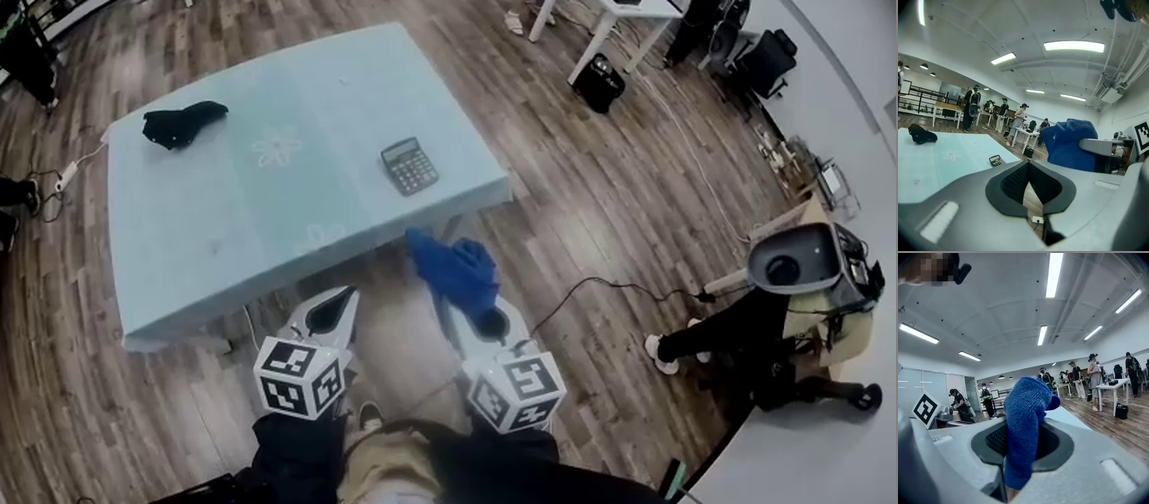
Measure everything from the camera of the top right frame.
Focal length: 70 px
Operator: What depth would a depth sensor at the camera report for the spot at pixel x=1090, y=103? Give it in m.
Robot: 3.2 m.
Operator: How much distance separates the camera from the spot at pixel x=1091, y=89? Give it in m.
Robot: 2.4 m.
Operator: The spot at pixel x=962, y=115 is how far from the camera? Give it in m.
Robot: 3.4 m.
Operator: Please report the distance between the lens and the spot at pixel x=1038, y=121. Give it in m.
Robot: 5.2 m.
